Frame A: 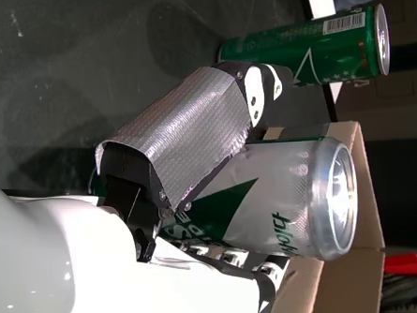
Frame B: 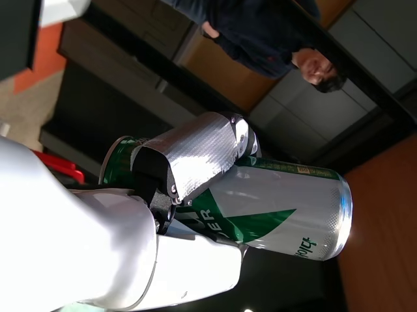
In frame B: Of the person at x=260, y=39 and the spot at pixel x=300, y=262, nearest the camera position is the person at x=260, y=39.
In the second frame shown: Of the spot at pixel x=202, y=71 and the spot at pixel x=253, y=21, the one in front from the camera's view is the spot at pixel x=253, y=21.
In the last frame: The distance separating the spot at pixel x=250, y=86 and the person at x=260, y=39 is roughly 44 in.
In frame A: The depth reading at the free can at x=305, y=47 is 10 in.
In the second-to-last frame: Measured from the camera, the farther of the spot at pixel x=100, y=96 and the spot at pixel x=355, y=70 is the spot at pixel x=355, y=70.
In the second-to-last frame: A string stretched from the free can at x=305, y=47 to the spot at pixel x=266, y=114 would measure 5 in.
